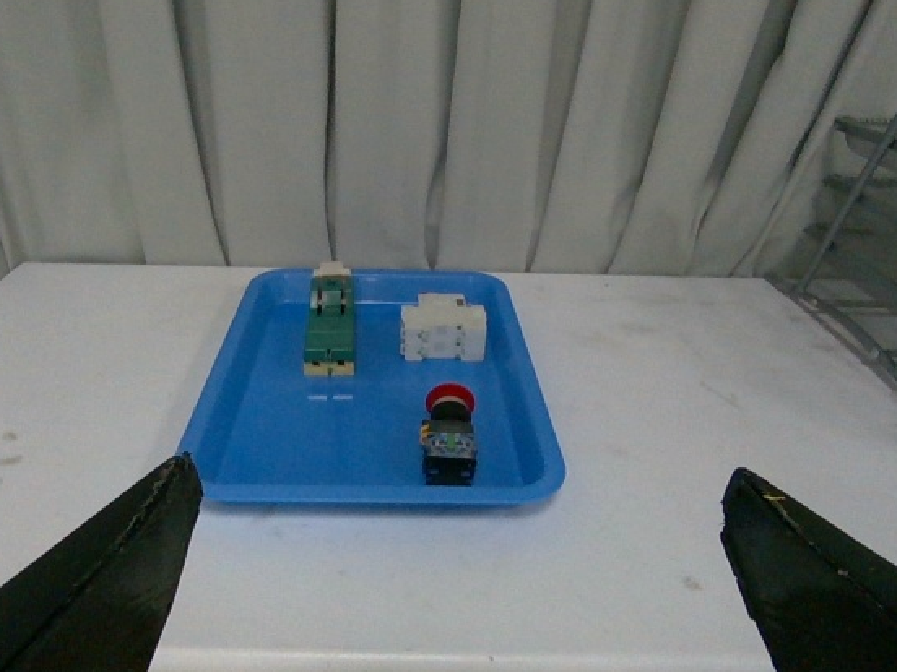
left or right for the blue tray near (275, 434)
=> Pretty sure it's left.
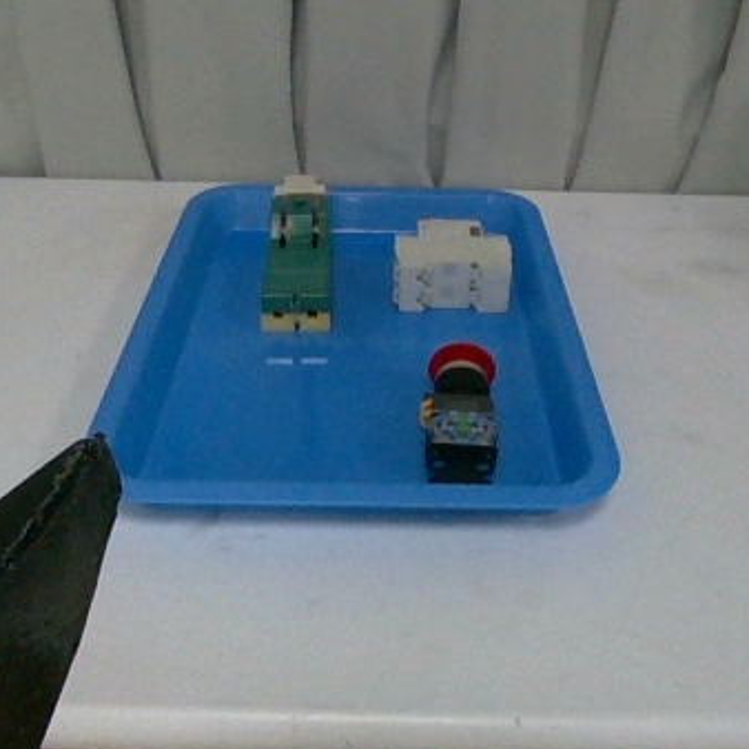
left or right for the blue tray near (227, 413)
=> Pretty sure it's left.
